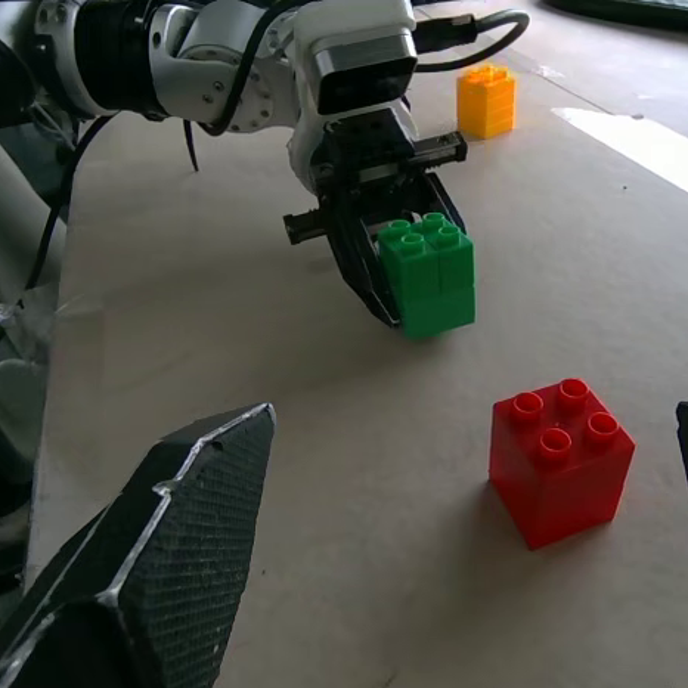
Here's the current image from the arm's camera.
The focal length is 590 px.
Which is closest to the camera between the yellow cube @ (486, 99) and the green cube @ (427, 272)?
green cube

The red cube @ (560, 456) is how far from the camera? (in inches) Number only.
6.2

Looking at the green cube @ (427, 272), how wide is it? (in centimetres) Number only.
3.5

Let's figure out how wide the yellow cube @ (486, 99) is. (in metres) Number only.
0.041

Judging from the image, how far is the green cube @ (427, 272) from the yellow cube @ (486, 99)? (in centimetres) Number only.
22.2

